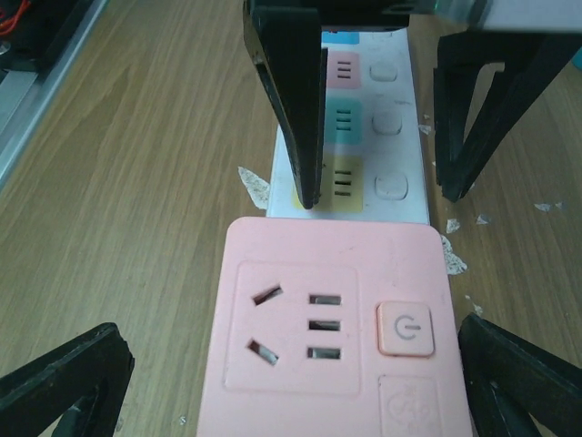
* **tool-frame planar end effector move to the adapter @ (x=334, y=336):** 1 centimetre to the right, 1 centimetre up
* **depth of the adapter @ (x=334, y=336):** 8 centimetres
